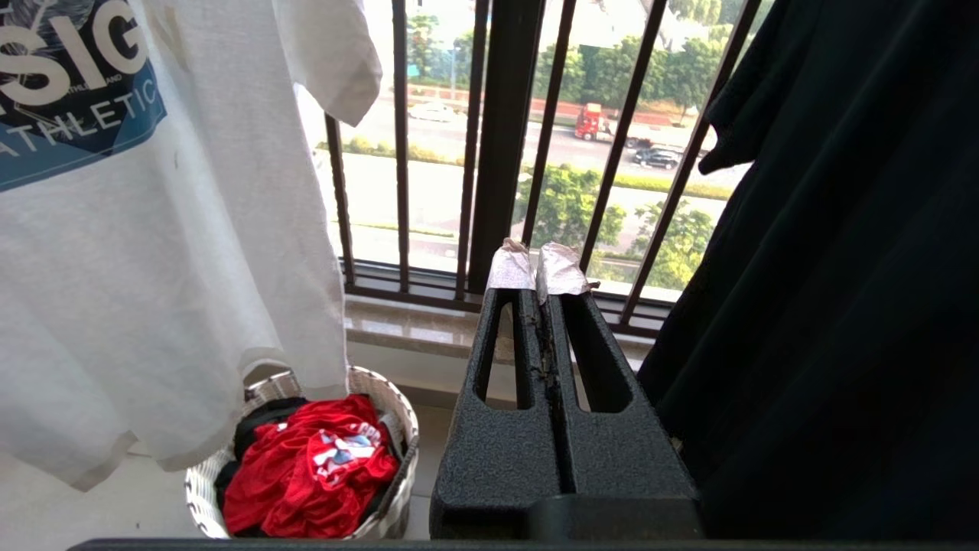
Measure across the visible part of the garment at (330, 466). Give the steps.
True size ≈ 25.9 cm
Opposite edges: (241, 466), (398, 466)
Size in pixels = 398 - 241 = 157 px
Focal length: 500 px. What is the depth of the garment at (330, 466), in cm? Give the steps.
Depth = focal length * true size / size in pixels = 500 * 25.9 / 157 = 82.5 cm
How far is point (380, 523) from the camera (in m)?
0.77
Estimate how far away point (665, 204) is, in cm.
91.1
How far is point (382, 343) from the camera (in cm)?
117.3
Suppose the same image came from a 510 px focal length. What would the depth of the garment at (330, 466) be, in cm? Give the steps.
Depth = focal length * true size / size in pixels = 510 * 25.9 / 157 = 84.1 cm
